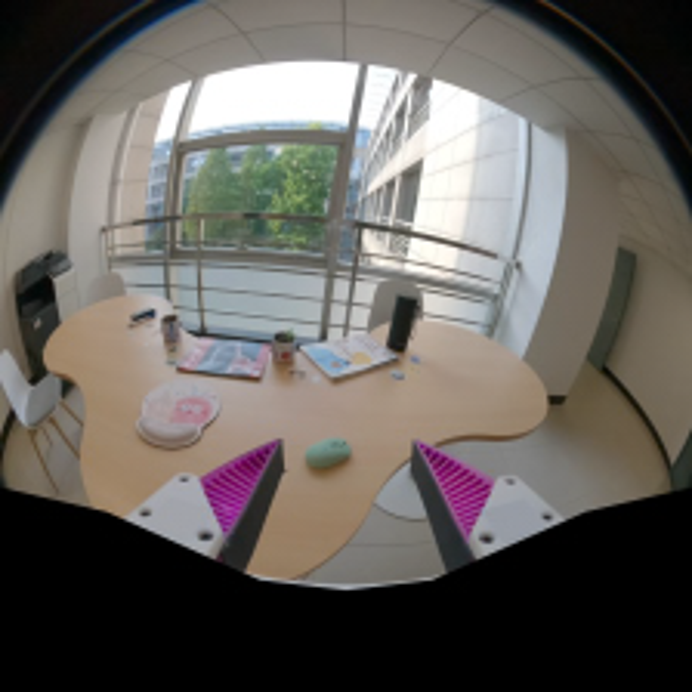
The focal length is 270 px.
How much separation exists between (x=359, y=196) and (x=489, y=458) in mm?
2189

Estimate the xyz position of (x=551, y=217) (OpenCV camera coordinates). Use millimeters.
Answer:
(1580, -981, 1431)

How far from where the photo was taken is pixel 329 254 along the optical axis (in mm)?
2012

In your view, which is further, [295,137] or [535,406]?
[295,137]

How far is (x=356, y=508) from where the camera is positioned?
43.7 centimetres

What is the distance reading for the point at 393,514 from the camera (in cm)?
119.1

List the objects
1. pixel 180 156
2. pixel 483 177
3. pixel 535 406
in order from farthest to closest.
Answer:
1. pixel 483 177
2. pixel 180 156
3. pixel 535 406

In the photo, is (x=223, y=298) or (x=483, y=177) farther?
(x=483, y=177)

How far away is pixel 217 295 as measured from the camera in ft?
7.019

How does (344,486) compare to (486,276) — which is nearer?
(344,486)

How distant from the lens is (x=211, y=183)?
1.749 metres

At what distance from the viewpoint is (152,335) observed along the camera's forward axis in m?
0.845

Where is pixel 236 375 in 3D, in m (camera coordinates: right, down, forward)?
(-0.317, 0.087, 0.731)

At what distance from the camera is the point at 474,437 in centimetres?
65.3

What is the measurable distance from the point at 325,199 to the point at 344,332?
3.555 ft

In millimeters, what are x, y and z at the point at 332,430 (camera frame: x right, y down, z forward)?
(-34, 200, 610)

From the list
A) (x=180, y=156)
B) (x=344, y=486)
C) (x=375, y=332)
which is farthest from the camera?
(x=180, y=156)

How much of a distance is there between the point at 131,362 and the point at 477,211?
130.20 inches

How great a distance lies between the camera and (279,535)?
362 millimetres

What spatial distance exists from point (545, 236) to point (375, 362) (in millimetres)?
1841

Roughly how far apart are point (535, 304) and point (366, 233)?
1.440m

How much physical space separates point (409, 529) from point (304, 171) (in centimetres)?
244.8

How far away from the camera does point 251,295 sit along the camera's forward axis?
7.039ft
